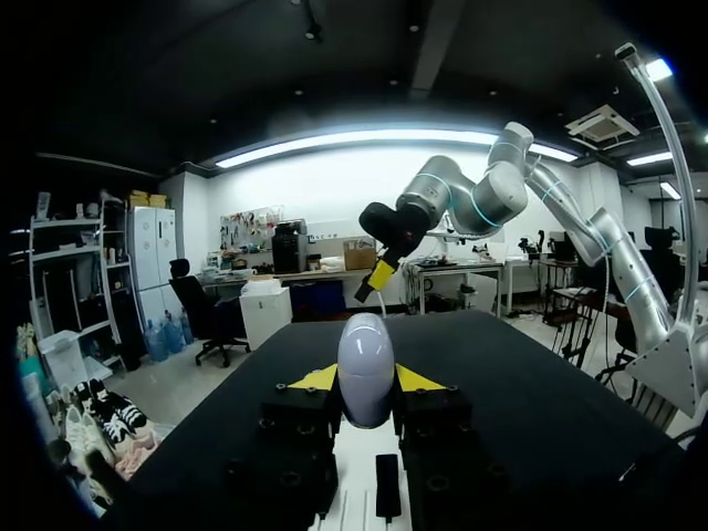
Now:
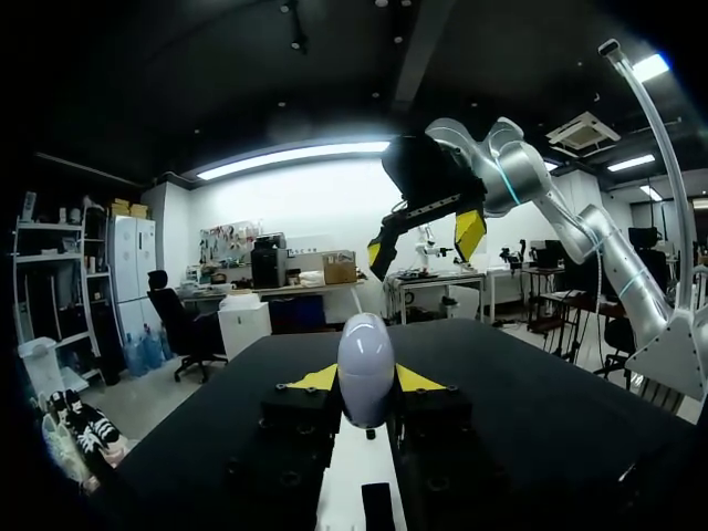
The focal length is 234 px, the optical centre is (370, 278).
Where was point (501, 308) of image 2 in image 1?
[518, 297]
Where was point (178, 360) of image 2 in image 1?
[199, 344]
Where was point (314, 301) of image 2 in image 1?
[335, 286]
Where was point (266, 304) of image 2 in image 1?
[287, 289]
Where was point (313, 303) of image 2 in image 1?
[334, 288]
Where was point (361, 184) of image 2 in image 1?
[381, 170]
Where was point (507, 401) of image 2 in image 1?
[505, 393]
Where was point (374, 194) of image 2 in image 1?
[396, 179]
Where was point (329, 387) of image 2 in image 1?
on the gripper
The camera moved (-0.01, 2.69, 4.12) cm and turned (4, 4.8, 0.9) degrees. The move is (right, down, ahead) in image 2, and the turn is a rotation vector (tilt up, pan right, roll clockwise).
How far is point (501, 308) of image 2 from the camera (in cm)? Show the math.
Match in image 1: (518, 297)
Lens distortion: too large to triangulate
Estimated depth: about 332.2 cm
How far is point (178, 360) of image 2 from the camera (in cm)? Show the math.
Match in image 1: (199, 344)
Lens distortion: too large to triangulate
Estimated depth: about 200.9 cm
